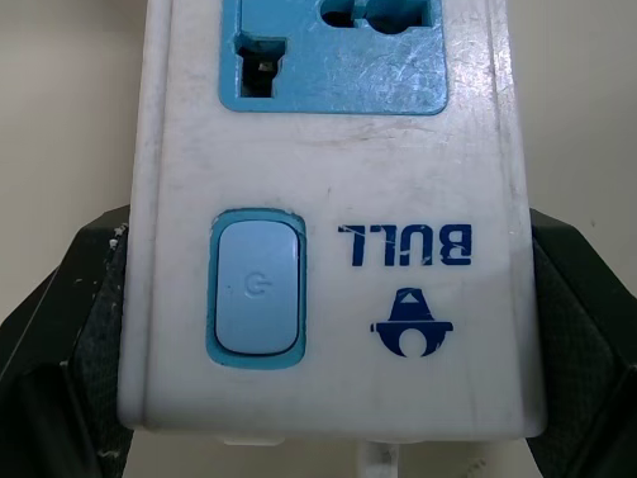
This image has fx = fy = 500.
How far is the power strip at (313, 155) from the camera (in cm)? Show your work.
True size: about 5.8 cm
Opposite edges: (137, 155), (521, 155)
Size in pixels = 521 - 137 = 384 px
Distance from the camera = focal length * true size / size in pixels = 500 * 5.8 / 384 = 7.6 cm
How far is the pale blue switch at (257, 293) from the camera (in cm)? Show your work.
True size: about 1.8 cm
Opposite edges: (257, 221), (257, 354)
Size in pixels = 354 - 221 = 133 px
Distance from the camera = focal length * true size / size in pixels = 500 * 1.8 / 133 = 6.8 cm
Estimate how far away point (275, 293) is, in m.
0.07
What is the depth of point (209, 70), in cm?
7.7
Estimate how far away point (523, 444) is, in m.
0.09
